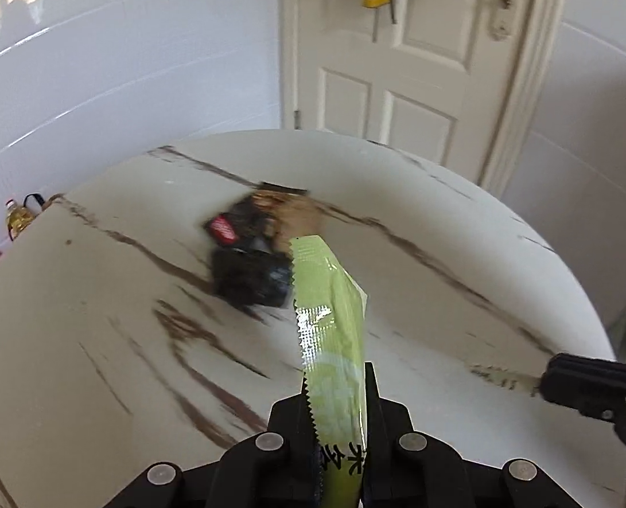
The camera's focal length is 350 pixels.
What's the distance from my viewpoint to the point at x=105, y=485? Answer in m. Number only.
0.176
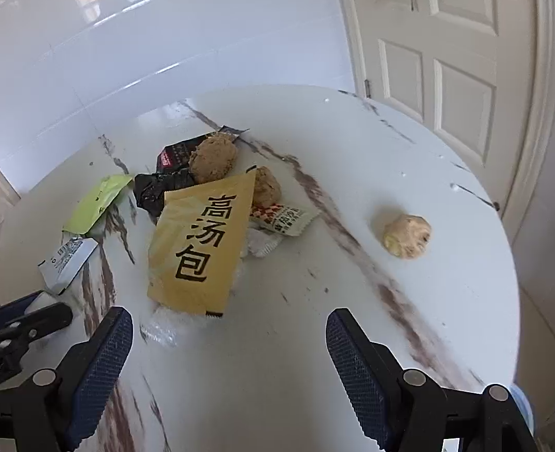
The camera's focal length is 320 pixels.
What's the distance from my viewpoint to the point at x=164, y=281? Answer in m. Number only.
0.170
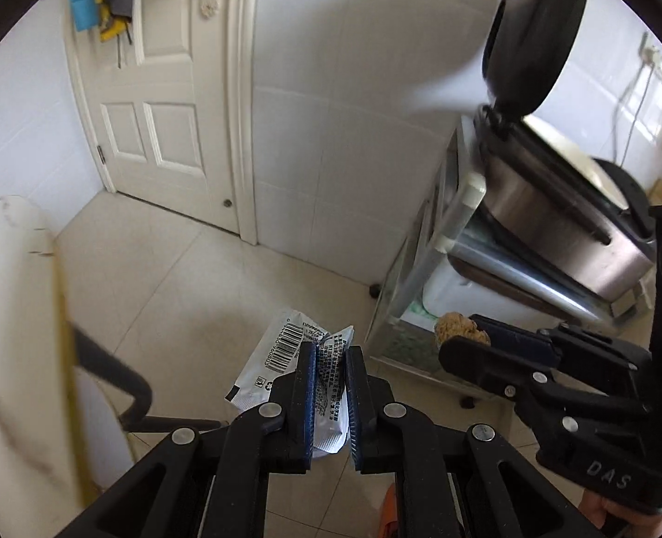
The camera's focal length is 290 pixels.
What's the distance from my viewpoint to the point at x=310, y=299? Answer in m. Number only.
1.015
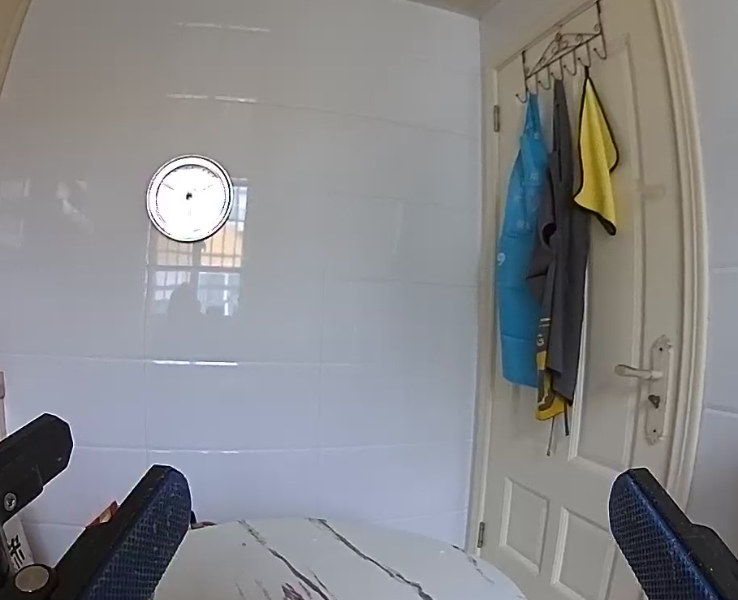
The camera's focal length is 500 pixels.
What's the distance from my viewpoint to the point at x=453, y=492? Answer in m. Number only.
1.847
